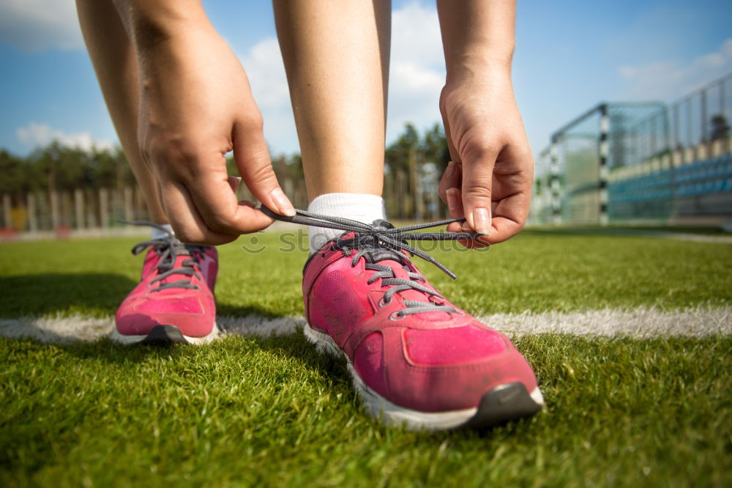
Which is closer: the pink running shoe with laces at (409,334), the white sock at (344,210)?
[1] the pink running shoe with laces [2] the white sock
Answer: [1]
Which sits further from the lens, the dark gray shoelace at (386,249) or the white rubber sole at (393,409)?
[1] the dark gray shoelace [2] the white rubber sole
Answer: [1]
